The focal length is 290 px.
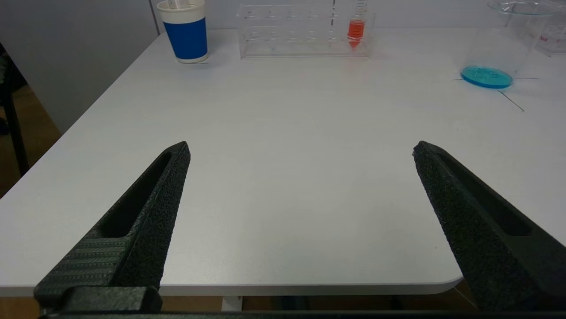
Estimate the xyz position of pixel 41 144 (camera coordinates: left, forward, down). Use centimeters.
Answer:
(142.3, 168.3, -7.9)

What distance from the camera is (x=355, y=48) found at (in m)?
0.529

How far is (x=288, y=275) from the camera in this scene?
0.215 meters

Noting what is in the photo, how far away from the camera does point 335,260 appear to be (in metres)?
0.224

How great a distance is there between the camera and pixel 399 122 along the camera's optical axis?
1.208 ft

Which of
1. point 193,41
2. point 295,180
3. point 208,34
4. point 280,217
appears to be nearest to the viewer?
point 280,217

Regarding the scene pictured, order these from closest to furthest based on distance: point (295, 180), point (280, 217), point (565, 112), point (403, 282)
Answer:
point (403, 282) → point (280, 217) → point (295, 180) → point (565, 112)

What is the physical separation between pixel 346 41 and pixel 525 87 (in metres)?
0.289

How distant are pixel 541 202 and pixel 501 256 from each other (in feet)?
0.891

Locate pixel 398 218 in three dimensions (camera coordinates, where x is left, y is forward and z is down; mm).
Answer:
(-106, 254, 55)

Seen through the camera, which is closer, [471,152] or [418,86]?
[471,152]

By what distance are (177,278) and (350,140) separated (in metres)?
0.233

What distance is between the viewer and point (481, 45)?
423 mm

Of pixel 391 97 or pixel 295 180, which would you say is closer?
pixel 295 180

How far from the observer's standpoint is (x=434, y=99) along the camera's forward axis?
0.410 meters

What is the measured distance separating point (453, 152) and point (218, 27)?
577 mm

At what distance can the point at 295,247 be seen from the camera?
23.4cm

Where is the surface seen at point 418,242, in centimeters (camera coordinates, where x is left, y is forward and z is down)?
(-11.5, 23.4, 7.0)

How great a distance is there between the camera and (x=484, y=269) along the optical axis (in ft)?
0.256

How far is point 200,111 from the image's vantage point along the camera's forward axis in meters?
0.393

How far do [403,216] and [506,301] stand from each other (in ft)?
0.638

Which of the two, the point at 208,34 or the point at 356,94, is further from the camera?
the point at 208,34

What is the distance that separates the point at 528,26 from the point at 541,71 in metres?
0.146
